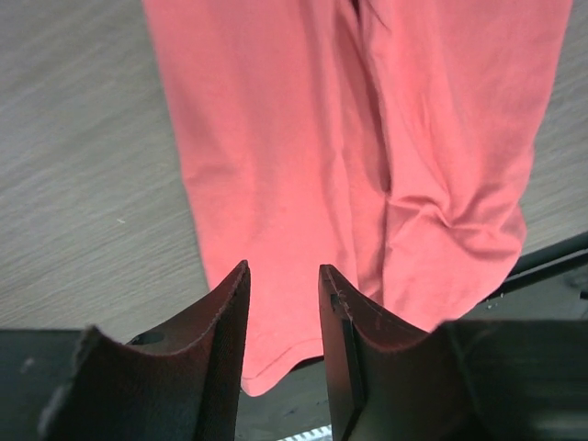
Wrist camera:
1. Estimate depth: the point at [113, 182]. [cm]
about 23.5 centimetres
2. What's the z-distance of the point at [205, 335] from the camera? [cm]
about 7.4 centimetres
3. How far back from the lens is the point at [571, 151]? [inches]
about 9.8 inches
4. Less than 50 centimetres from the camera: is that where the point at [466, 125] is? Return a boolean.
true
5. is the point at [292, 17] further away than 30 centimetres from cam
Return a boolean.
false
